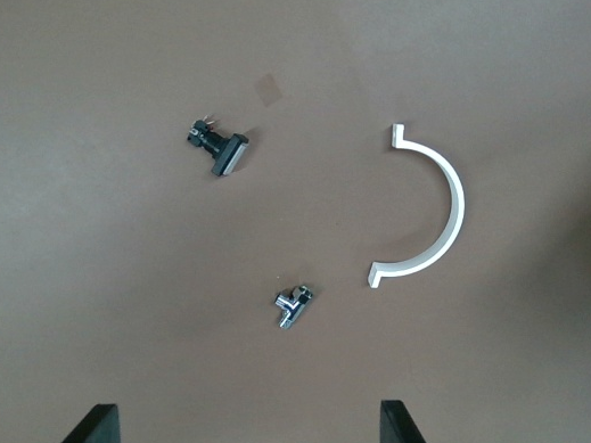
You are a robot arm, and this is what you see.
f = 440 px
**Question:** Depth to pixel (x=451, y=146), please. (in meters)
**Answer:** 0.517m

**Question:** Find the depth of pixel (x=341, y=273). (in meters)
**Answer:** 0.555m

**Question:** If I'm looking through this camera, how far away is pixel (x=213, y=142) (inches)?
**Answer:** 19.7in

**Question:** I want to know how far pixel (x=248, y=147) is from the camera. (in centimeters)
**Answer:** 51.9cm

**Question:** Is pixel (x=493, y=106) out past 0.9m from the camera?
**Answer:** no

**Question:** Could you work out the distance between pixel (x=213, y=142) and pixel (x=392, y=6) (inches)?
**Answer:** 9.5in

